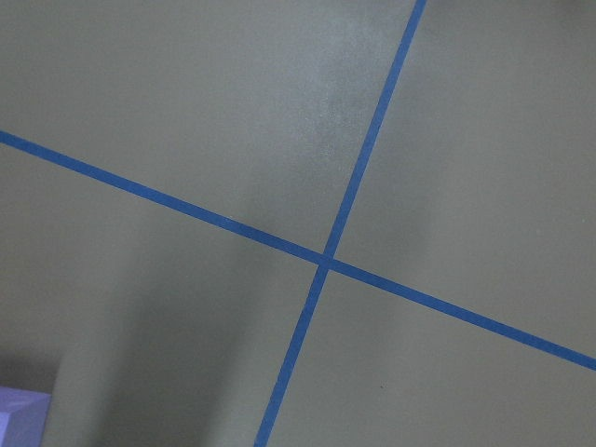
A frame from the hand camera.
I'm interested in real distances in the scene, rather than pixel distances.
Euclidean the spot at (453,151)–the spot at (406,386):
0.222 m
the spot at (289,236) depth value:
0.385 m
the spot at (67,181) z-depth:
0.374 m
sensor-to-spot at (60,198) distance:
0.370 m
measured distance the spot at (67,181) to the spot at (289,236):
0.199 m
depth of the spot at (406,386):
0.373 m
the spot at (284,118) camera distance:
0.405 m
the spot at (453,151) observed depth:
0.416 m
